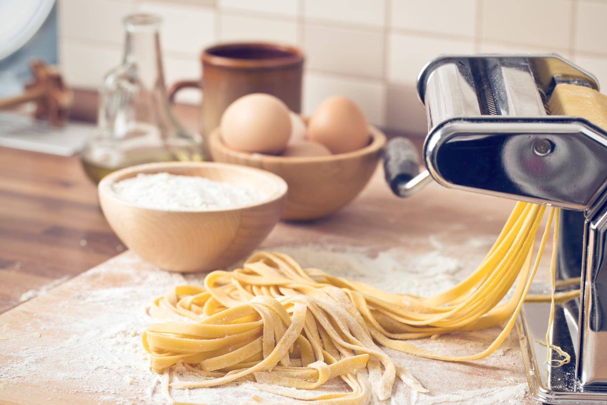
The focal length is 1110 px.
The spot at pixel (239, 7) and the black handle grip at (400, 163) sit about 35.3 cm from each other.
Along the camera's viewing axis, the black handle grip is 78.2 cm out.
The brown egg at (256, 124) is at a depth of 80.3 cm.
